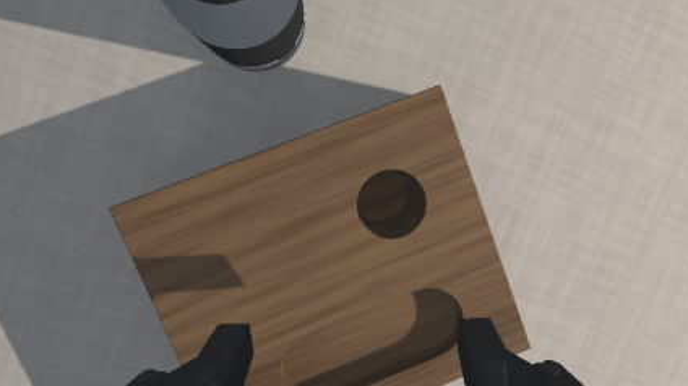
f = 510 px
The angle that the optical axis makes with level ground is 84°.
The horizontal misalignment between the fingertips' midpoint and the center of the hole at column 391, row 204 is 4.1 cm.
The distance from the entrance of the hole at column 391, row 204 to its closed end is 4.6 cm.
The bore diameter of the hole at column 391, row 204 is 2.8 cm.
